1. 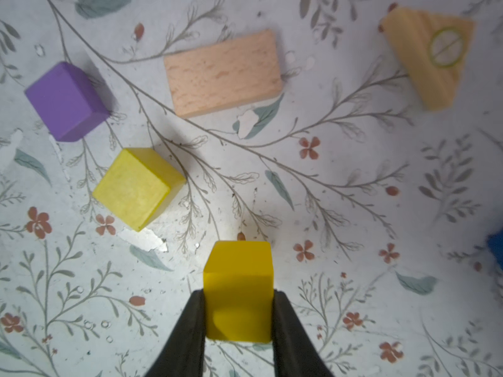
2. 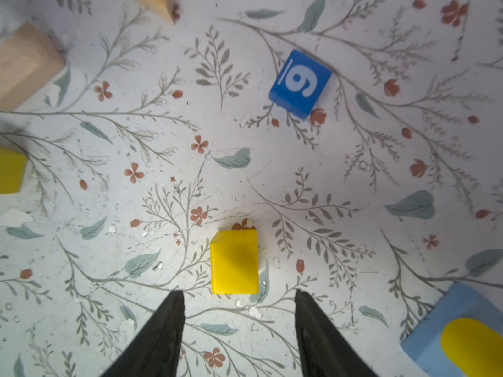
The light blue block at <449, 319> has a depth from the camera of 14.8 cm.
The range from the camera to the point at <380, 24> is 14.9 cm.
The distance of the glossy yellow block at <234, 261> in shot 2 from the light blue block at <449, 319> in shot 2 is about 14.7 cm.
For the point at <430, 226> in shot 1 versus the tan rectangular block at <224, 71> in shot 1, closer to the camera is the tan rectangular block at <224, 71> in shot 1.
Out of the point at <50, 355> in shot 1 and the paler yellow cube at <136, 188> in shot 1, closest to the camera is the paler yellow cube at <136, 188> in shot 1.
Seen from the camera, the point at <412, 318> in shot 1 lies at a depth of 15.2 cm.
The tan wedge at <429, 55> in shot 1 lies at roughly 11.2 cm from the camera.
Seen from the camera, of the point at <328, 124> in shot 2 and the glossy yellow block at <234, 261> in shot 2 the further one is the point at <328, 124> in shot 2.
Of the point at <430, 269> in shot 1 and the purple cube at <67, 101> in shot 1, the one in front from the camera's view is the purple cube at <67, 101> in shot 1.
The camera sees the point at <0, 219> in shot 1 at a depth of 13.3 cm.
